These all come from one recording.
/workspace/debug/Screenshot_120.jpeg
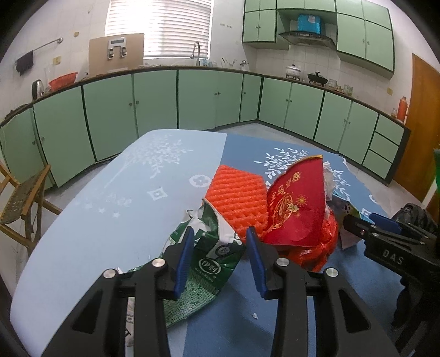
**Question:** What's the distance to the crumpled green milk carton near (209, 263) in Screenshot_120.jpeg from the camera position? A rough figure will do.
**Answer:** Approximately 4 inches.

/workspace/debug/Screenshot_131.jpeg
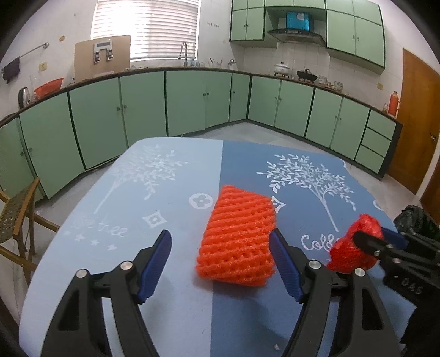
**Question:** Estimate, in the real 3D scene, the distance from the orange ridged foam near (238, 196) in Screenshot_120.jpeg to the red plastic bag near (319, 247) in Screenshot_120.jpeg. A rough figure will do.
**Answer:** Approximately 4 inches.

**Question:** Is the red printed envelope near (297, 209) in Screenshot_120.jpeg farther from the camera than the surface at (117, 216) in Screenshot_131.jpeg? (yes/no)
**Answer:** No.

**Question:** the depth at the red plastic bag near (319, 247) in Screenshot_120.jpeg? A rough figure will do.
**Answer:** Approximately 5 inches.

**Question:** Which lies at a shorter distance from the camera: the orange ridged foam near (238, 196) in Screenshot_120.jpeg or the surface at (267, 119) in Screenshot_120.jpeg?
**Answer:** The orange ridged foam near (238, 196) in Screenshot_120.jpeg.

